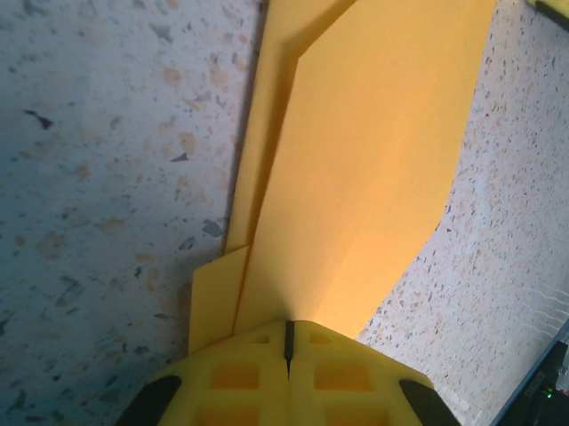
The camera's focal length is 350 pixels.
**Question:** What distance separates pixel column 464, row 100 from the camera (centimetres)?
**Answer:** approx. 11.9 cm

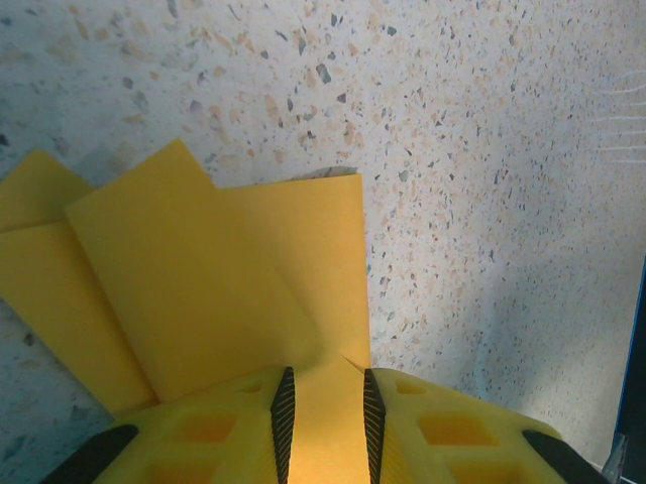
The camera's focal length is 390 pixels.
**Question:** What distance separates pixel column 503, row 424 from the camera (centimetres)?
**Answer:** approx. 6.4 cm

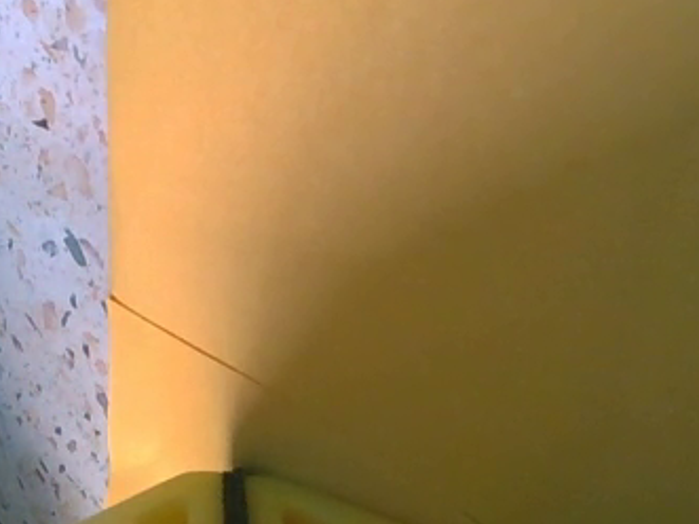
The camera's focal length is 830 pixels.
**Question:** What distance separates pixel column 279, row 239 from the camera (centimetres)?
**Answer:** approx. 7.7 cm

